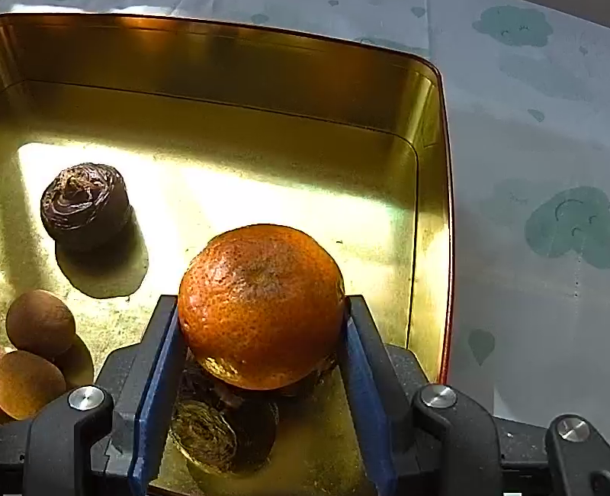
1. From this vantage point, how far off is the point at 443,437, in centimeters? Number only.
7.5
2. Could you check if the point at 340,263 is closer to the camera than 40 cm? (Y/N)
Y
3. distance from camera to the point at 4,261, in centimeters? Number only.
17.0
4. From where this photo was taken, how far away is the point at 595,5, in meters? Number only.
0.398
